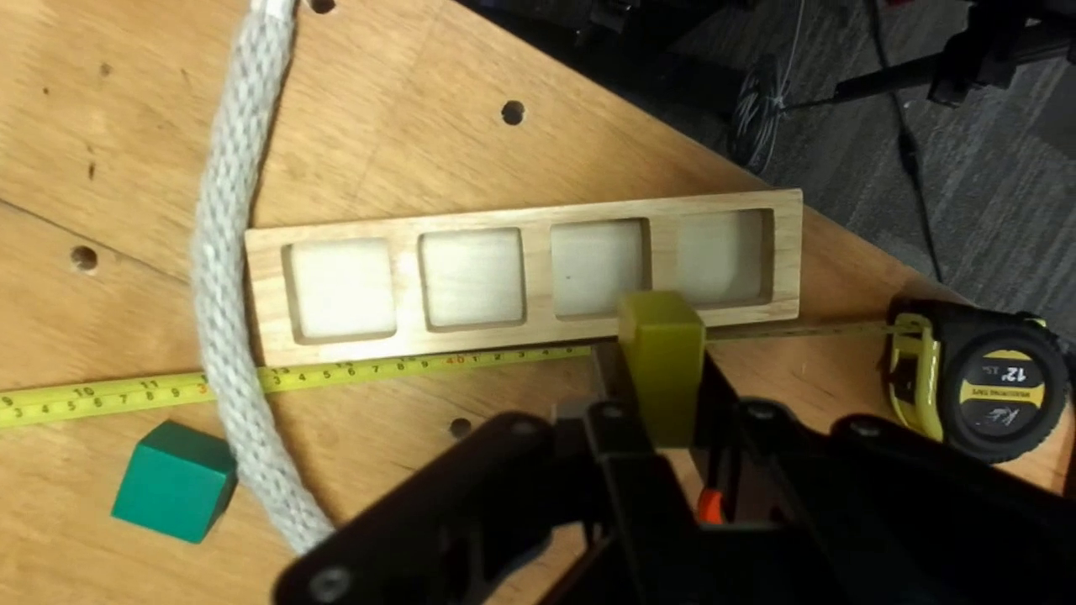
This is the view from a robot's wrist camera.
the wooden board @ (498, 278)_width ... 5.3 cm.
Distance (the small yellow block @ (662, 328), the wooden board @ (498, 278)) ... 10.8 cm.
camera-to-wooden board @ (498, 278) distance ... 24.3 cm.
